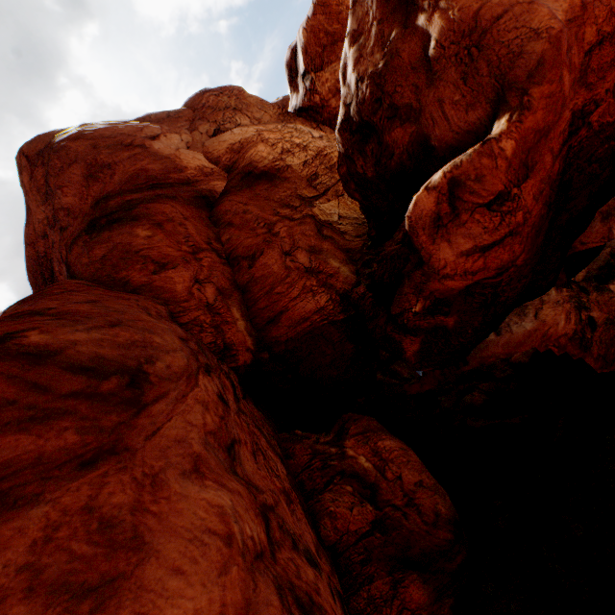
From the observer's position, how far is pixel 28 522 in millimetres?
5996

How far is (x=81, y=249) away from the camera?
583 inches

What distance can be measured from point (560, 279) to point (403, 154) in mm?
9063

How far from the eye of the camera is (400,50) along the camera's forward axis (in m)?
9.30

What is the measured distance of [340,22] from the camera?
20.6 metres

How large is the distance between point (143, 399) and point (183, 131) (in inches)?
861

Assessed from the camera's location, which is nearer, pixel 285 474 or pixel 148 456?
pixel 148 456

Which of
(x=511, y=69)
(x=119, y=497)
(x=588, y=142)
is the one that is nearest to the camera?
(x=119, y=497)

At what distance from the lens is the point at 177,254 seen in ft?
48.0

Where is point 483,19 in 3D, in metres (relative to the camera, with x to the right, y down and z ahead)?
(4.20, -6.86, 7.33)

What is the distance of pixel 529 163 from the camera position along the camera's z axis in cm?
808

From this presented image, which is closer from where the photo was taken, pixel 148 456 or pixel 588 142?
pixel 148 456

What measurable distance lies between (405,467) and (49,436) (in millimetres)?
11871

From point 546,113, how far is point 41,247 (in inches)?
1178

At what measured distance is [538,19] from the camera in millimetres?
6707

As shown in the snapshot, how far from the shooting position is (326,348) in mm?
16016

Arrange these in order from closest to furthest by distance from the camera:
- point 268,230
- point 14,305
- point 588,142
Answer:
point 588,142
point 14,305
point 268,230

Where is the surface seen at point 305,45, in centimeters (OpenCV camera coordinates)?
(-18, -1951, 2291)

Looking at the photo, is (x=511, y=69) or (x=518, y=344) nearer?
(x=511, y=69)

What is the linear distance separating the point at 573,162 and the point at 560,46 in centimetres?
457

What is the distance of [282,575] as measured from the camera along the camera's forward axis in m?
7.59

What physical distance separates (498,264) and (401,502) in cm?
908

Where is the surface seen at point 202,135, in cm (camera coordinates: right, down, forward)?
(-780, -1272, 2280)
